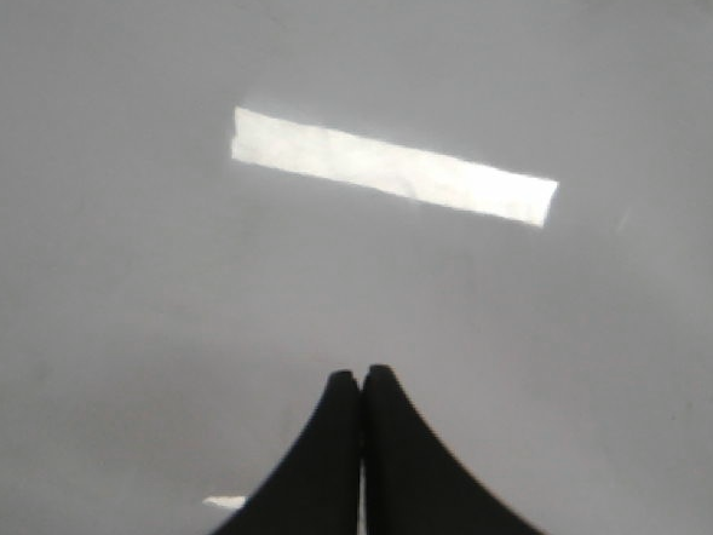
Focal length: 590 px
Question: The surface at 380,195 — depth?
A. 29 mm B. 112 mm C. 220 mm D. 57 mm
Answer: C

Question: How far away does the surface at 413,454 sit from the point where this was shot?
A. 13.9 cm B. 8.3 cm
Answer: B

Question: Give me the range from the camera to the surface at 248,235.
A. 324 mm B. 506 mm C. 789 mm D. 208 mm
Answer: D

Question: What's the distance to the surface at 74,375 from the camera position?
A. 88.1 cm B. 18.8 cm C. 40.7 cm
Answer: B

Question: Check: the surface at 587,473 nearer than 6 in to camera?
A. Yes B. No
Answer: B

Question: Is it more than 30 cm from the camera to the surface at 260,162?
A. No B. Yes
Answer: A

